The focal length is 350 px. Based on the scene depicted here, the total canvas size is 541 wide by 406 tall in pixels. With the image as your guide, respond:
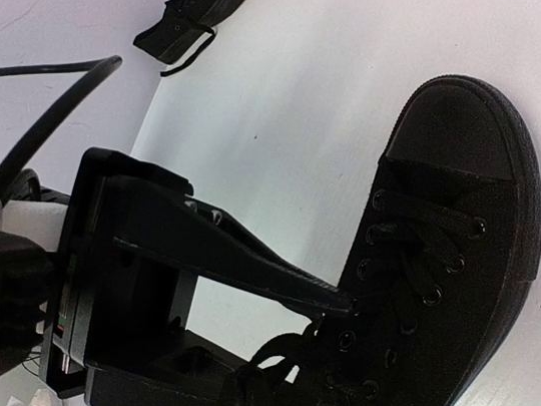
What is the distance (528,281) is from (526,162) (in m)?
0.05

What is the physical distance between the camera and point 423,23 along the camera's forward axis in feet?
0.66

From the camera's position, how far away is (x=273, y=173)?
0.28m

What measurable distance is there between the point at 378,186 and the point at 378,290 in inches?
1.93

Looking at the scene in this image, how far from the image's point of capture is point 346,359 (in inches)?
5.38

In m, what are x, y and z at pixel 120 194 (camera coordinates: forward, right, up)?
(0.106, -0.049, 0.003)

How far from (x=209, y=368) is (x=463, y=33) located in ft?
0.76

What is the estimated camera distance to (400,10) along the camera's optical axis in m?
0.22

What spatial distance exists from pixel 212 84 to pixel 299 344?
0.34 m

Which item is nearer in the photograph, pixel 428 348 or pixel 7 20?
pixel 428 348

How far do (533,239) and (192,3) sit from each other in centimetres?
47.1

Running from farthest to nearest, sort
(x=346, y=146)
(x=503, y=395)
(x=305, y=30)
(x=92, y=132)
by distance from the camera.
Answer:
(x=92, y=132) > (x=305, y=30) > (x=346, y=146) > (x=503, y=395)

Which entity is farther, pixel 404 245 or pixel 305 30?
pixel 305 30

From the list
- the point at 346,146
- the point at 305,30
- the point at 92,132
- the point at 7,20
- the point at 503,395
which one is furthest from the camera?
the point at 92,132

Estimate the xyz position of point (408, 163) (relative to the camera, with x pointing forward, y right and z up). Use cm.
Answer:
(14.6, 6.2, 1.7)

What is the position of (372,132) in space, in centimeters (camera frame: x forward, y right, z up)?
(22.0, 6.8, 4.6)

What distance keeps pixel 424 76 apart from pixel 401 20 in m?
0.06

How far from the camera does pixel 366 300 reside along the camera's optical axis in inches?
5.64

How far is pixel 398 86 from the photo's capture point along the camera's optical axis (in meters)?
0.21

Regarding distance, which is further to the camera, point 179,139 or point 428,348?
point 179,139

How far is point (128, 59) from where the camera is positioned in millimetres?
530

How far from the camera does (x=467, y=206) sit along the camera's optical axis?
0.411 feet

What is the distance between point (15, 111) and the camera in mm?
456
